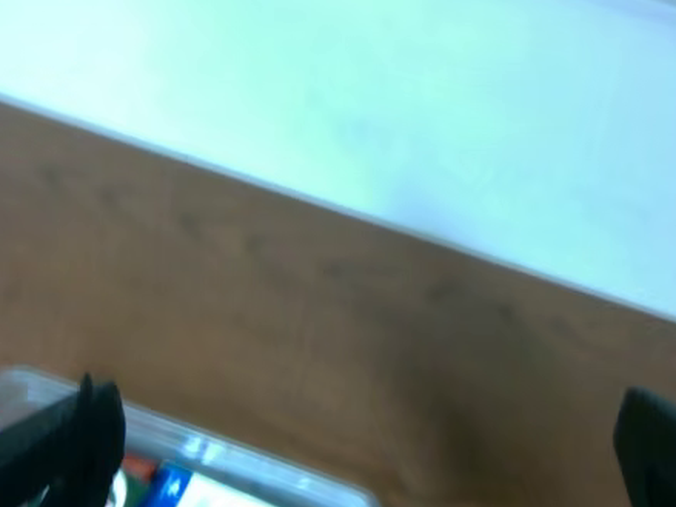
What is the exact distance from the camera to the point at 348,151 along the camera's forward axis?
0.637 metres

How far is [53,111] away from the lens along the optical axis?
0.761 metres

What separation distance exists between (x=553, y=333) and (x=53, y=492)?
60.7 centimetres

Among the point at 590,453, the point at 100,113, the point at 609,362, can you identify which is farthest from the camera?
the point at 100,113

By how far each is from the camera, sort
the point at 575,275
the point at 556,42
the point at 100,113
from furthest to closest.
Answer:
the point at 100,113 > the point at 575,275 > the point at 556,42

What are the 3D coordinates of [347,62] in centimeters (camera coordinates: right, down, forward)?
(1.1, -21.2, 54.8)

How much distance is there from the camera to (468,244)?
0.683m

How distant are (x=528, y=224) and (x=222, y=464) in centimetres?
44.6

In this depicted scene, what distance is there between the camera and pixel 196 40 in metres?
0.597

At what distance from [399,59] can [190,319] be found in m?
0.365

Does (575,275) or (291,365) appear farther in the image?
(575,275)

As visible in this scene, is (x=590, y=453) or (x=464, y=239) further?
(x=464, y=239)

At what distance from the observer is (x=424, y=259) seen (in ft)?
2.138

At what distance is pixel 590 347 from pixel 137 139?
0.682m

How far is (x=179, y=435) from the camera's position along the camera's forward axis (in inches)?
18.84

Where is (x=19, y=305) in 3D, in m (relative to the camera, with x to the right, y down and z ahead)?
(-0.341, 0.056, 0.556)

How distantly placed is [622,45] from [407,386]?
0.396m

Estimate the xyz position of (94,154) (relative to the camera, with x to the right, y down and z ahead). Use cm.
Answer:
(-33.9, -13.8, 71.3)

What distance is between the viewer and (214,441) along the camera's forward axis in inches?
18.82

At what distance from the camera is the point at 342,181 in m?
0.679

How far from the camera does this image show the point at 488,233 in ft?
2.155

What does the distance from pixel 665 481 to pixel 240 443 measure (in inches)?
17.72

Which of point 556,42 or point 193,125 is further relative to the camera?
point 193,125
